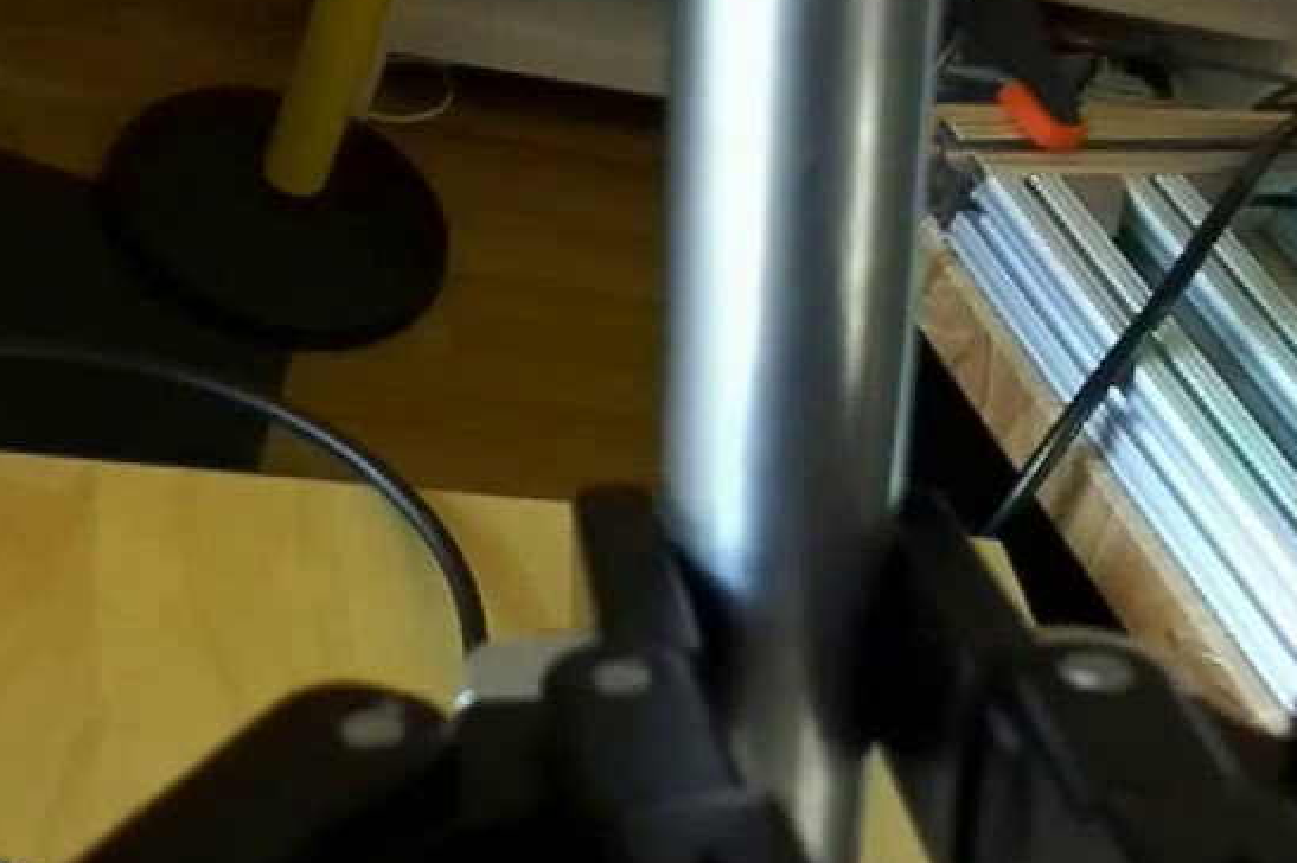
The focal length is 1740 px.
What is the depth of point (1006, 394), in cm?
67.3
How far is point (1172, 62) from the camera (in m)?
1.89
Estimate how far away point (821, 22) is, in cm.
13.1
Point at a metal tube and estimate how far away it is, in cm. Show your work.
Position in the image: (814, 96)
Endpoints: (668, 280), (914, 286)
Span in the image = √((914 - 668)² + (286 - 280)²) = 246 px
True span ≈ 2.0 cm
Depth = focal length × true span / span in the image = 1740 × 2.0 / 246 = 14.1 cm
